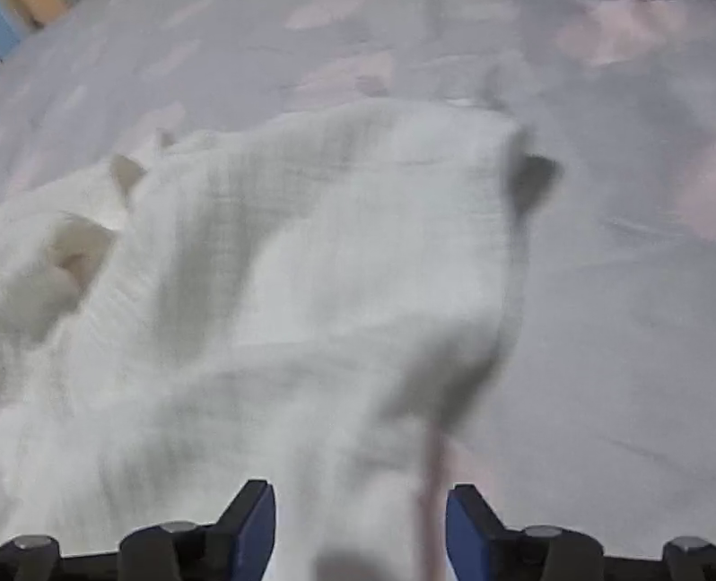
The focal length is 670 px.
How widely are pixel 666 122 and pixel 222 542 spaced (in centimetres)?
25.6

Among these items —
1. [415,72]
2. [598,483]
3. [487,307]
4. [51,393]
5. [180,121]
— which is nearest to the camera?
[598,483]

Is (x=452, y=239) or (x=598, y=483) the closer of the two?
(x=598, y=483)

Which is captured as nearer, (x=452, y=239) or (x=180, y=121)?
(x=452, y=239)

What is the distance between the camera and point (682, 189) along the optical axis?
0.238 m

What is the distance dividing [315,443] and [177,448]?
5.1 centimetres

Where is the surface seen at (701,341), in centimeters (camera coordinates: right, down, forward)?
(10.9, 1.5, 19.4)

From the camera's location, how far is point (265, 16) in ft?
1.919

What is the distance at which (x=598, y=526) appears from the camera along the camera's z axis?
172 millimetres

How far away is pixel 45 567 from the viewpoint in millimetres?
77

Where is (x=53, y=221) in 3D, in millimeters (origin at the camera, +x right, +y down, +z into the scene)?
(-154, -37, 315)

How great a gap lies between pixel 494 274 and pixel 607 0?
22.0 cm

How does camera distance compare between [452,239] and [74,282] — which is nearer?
[452,239]

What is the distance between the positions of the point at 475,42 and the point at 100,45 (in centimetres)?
65.9

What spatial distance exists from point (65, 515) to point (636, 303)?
0.710 ft

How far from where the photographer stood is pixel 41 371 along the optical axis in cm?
31.5

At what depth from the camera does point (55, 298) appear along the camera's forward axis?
1.035 ft

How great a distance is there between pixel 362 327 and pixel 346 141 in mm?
95

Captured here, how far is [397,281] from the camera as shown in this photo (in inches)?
9.76

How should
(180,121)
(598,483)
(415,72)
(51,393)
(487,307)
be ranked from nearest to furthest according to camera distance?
1. (598,483)
2. (487,307)
3. (51,393)
4. (415,72)
5. (180,121)

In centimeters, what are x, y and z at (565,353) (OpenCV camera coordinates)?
(6.9, 2.0, 21.5)

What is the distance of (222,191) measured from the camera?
28.1cm

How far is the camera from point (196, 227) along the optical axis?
275 mm
